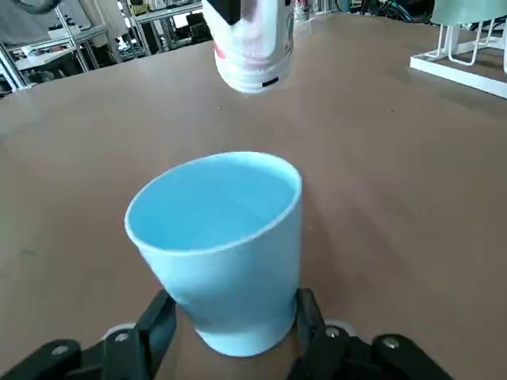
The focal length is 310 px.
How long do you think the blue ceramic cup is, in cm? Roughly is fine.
10

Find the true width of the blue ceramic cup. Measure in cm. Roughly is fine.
7

